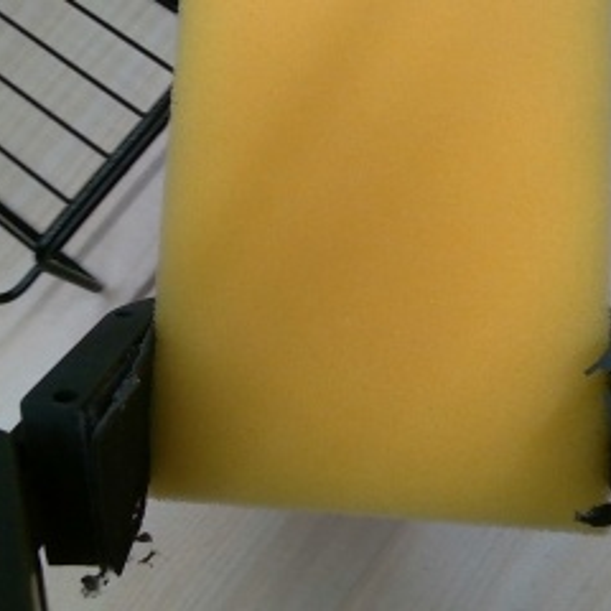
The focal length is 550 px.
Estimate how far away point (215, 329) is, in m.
0.083
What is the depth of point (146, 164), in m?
0.206
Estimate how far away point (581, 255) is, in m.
0.082
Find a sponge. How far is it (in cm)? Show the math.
Position in the image: (383, 273)
Opposite edges: (161, 256), (607, 264)
Size in the image = sqrt((607 - 161)^2 + (264 - 256)^2) = 446 px
Real size ≈ 6.8 cm
Distance from the camera = focal length * real size / size in the image = 550 * 6.8 / 446 = 8.4 cm
